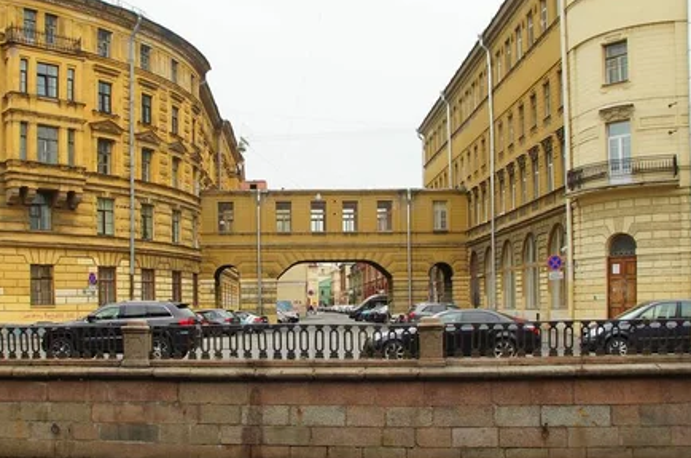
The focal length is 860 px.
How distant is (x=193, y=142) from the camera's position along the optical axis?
46932mm

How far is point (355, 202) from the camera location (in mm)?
51882

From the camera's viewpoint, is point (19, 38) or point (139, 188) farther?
point (139, 188)

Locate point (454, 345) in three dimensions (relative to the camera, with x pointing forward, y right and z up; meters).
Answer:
(14.39, 1.80, -1.93)

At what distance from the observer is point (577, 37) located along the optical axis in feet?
96.6

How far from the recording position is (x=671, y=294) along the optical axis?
1043 inches

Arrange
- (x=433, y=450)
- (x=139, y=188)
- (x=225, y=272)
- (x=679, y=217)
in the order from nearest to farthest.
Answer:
(x=433, y=450) → (x=679, y=217) → (x=139, y=188) → (x=225, y=272)

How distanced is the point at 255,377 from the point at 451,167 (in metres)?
43.6

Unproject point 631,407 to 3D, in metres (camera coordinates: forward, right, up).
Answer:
(13.85, 4.51, -2.83)

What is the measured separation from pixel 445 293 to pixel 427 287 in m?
4.28

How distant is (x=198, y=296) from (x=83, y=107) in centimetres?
1554

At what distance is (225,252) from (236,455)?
3639cm

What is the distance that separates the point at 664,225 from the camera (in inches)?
1046

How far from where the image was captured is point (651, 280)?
26.7 m

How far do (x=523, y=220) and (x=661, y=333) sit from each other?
23.7 meters

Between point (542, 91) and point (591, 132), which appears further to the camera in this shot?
point (542, 91)

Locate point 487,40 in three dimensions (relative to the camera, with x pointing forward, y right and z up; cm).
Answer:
(4403, 726, 962)

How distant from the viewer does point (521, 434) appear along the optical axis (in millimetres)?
13935

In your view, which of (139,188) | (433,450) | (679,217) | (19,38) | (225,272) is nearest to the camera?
(433,450)

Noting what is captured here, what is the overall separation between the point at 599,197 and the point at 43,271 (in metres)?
21.9

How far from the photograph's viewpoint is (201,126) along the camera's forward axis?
170 ft

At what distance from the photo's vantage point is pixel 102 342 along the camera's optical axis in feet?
49.1

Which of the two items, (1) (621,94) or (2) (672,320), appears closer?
(2) (672,320)
